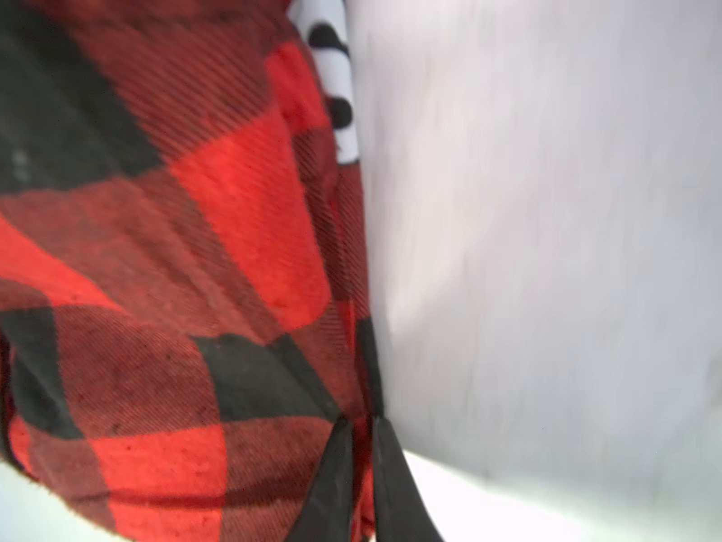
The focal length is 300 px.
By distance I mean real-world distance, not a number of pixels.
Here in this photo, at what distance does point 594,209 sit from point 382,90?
0.06 metres

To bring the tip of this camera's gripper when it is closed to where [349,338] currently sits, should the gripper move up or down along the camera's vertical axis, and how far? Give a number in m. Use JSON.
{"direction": "up", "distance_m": 0.030}

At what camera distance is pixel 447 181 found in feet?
0.25

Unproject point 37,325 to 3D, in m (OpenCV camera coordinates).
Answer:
(-0.088, 0.014, 0.083)

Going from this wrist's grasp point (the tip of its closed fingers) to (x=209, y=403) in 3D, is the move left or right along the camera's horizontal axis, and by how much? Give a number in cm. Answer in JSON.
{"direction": "left", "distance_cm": 4.3}

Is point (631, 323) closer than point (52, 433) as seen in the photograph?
Yes

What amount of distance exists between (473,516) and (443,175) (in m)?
0.10

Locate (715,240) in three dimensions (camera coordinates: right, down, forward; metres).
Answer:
(0.071, -0.006, 0.061)

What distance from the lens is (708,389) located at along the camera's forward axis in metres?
0.07

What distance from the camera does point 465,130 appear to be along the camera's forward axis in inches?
2.85

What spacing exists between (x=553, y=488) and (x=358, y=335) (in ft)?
0.22

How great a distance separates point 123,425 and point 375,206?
0.09 metres

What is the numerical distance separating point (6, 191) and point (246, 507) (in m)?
0.10

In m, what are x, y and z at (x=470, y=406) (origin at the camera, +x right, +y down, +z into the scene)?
(0.032, 0.036, 0.089)

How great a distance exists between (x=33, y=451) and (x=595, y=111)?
0.576 feet

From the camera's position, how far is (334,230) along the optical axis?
7.9 centimetres

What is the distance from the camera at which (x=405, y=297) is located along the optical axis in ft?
0.29

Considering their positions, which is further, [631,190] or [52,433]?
[52,433]

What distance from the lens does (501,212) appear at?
74mm

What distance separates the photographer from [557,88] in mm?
65

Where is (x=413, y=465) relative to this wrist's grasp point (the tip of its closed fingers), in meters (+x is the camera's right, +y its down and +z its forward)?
(0.018, 0.011, 0.005)

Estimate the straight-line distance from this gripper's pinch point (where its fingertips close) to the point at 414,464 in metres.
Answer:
0.02

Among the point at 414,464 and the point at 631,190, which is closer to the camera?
the point at 631,190

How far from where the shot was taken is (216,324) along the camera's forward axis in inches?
3.12

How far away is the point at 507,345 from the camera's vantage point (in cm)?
8.1
